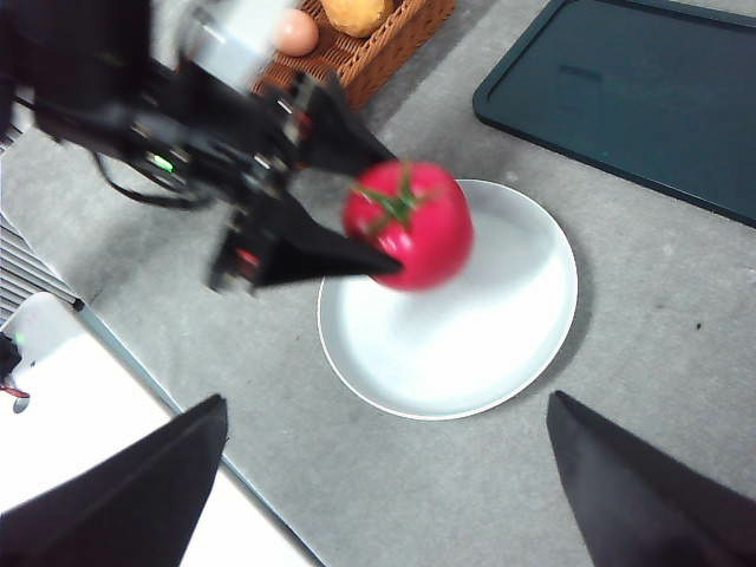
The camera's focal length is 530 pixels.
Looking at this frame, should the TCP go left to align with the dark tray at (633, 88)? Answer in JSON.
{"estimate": false}
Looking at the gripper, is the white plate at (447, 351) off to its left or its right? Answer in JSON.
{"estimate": "right"}
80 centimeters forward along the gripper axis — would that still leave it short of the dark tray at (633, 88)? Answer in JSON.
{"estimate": false}
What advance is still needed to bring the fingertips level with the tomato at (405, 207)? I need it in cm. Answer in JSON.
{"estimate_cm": 17}
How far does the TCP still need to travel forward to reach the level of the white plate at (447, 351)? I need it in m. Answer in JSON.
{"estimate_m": 0.22}
